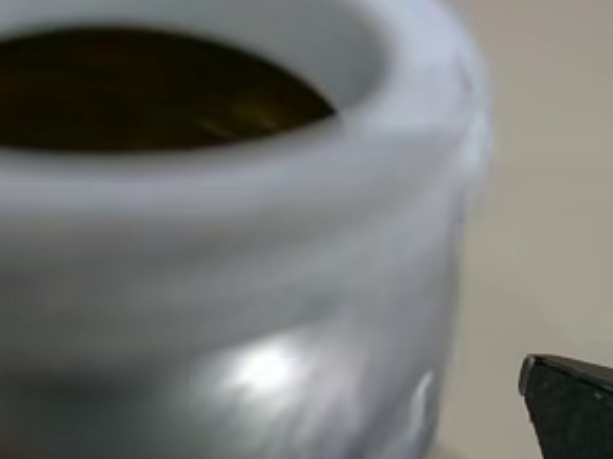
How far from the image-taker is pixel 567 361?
0.096 m

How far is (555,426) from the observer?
9.5 cm

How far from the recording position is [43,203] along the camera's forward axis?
0.071 m

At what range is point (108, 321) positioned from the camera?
71 millimetres

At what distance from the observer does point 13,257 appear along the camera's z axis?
0.068 m

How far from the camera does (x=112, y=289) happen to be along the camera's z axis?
0.072 m
